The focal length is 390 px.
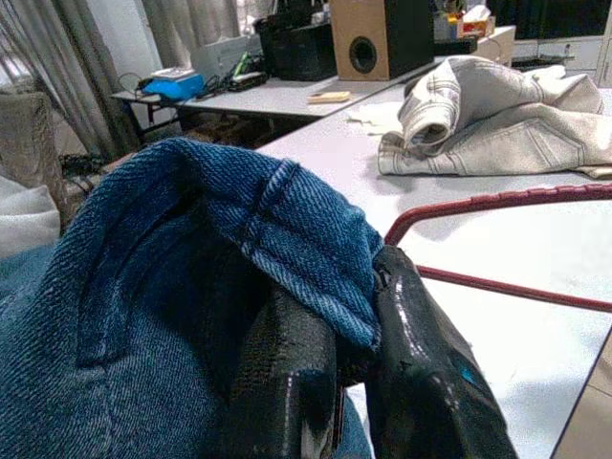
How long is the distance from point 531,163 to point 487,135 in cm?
8.1

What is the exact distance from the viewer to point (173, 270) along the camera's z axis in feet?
0.294

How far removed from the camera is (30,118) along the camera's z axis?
115.0 cm

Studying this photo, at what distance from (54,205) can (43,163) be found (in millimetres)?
134

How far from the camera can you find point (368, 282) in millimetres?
70

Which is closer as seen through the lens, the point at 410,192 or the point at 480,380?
the point at 480,380

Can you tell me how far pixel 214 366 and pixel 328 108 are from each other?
105.6 cm

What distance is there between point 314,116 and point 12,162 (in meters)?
1.005

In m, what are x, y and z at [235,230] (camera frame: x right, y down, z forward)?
(-0.013, 0.000, 0.071)

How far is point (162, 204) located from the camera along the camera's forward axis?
78 millimetres

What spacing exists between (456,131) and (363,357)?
2.160 ft

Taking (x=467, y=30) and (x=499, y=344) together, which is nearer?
(x=499, y=344)

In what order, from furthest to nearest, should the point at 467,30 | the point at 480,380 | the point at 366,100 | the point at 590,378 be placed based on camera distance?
the point at 467,30
the point at 366,100
the point at 590,378
the point at 480,380

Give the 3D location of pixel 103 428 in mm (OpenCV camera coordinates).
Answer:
(-43, 42, 80)

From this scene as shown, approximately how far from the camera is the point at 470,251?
0.458m

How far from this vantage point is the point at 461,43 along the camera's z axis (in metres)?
1.351

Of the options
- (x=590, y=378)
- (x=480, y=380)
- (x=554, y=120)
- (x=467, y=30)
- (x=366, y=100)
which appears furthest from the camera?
(x=467, y=30)

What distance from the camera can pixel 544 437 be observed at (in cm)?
27.1

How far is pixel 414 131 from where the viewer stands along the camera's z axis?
1.740ft

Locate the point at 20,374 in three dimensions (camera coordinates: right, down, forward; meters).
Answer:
(-0.053, 0.027, 0.071)

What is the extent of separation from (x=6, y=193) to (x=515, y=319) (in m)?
1.452

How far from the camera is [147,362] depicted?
88 millimetres

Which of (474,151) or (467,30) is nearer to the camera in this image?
(474,151)
